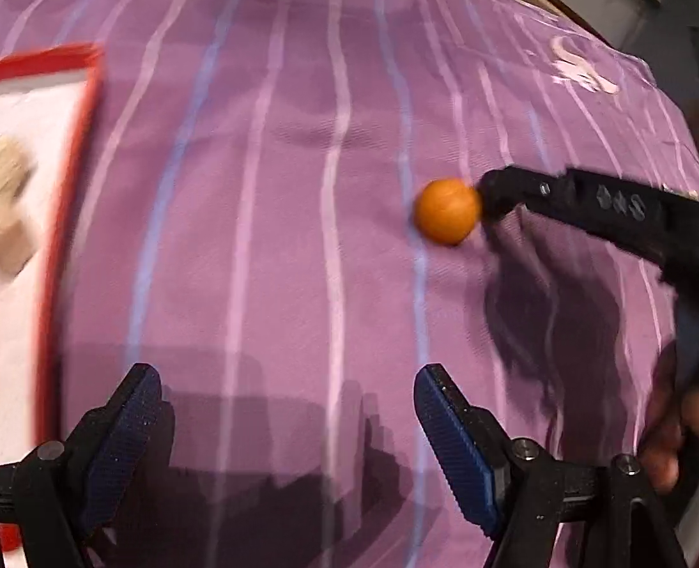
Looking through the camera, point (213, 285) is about 16.7 centimetres away.
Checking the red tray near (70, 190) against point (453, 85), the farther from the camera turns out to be point (453, 85).
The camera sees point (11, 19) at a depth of 16.8 centimetres.
